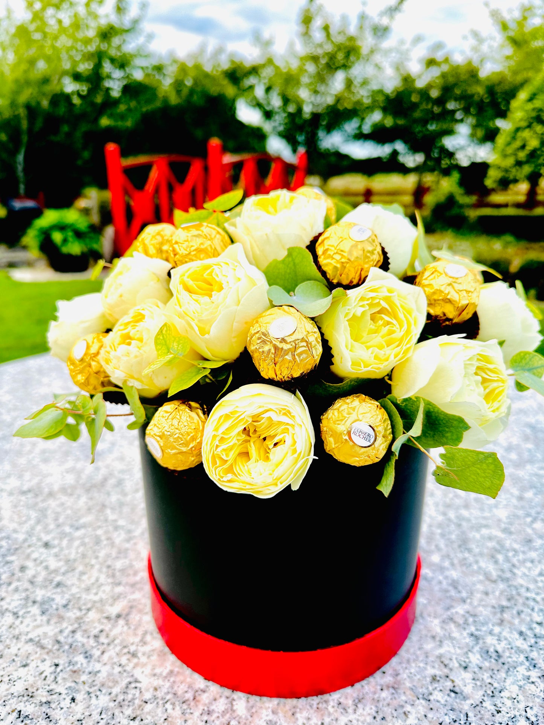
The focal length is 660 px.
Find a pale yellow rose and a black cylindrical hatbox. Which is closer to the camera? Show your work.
Pale yellow rose: pixel (218, 302), depth: about 27.5 cm
Black cylindrical hatbox: pixel (286, 551), depth: about 31.5 cm
Comparison: 27.5 < 31.5
Answer: pale yellow rose
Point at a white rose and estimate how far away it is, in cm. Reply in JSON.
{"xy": [459, 383], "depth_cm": 28.2}
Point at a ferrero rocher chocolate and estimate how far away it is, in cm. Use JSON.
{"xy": [284, 344], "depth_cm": 26.3}
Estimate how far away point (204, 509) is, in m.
0.317
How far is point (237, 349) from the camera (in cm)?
28.8
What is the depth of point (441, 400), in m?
0.287
